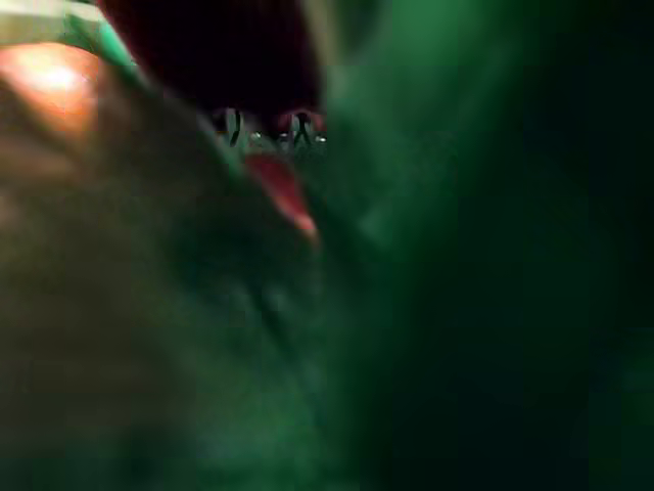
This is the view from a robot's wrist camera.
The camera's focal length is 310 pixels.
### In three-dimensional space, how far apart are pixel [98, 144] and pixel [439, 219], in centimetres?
About 8.8 centimetres

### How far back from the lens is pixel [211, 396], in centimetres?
About 5.9 centimetres

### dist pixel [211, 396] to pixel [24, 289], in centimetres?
About 4.2 centimetres

